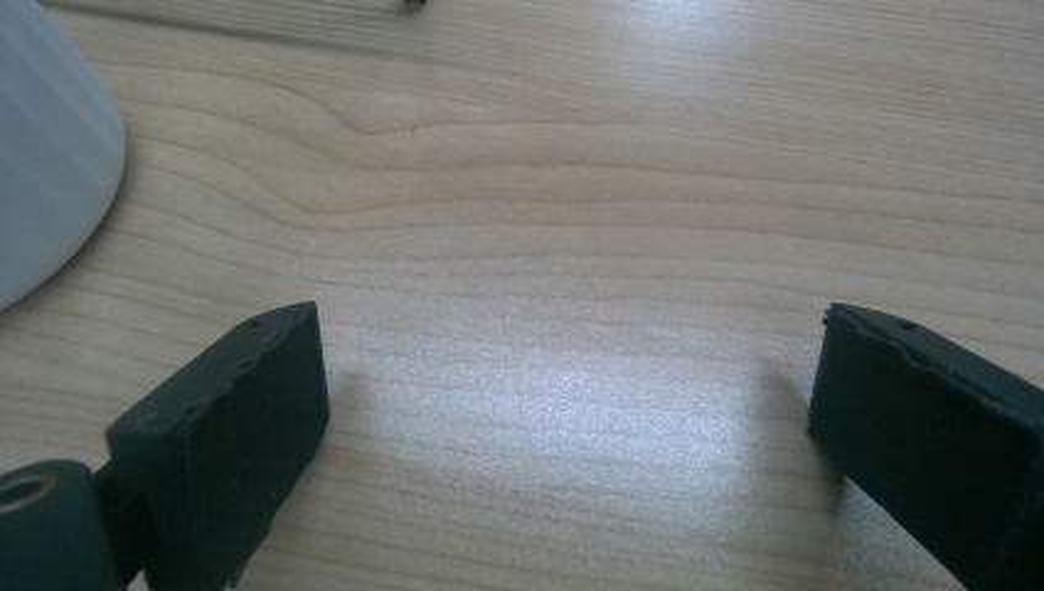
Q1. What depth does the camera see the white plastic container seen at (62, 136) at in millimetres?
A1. 105

